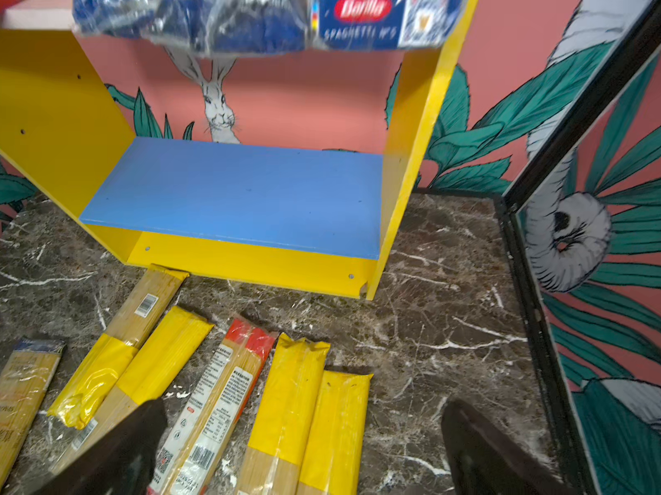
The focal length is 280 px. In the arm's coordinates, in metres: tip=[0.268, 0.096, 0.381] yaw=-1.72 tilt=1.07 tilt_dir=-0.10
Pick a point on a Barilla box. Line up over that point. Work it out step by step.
Barilla box: at (351, 24)
Going straight down, the gripper lands at: (321, 449)
Gap right in the image ≈ 0.025 m
Gap up in the image ≈ 0.148 m
Image right, in the arm's axes = (cos(yaw), sin(yaw)) = (cos(-1.72), sin(-1.72)) = (-0.149, -0.989)
Image up, in the arm's axes = (-sin(yaw), cos(yaw)) = (0.989, -0.149)
Move = gap right · image right + gap up · image up = 0.025 · (-0.149, -0.989) + 0.148 · (0.989, -0.149) = (0.143, -0.047) m
New position = tip + move = (0.268, 0.096) + (0.143, -0.047) = (0.411, 0.049) m
Distance to move = √(0.143² + (-0.047)²) = 0.151 m
Lined up to begin with (within 0.02 m)? 0.151 ≥ 0.02, so no
